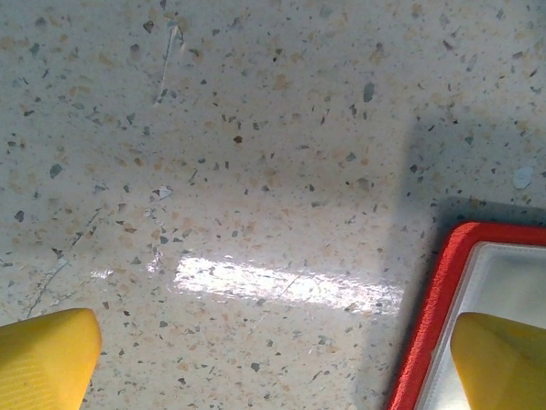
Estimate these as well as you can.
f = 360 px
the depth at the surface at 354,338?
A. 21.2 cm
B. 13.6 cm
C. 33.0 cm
B
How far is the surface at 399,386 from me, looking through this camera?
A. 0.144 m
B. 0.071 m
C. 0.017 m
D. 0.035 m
A
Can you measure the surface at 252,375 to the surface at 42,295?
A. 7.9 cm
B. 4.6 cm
A
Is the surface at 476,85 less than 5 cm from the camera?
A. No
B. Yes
A
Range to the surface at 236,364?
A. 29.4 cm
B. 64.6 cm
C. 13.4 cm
C
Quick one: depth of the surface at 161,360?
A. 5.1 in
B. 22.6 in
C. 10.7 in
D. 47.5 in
A
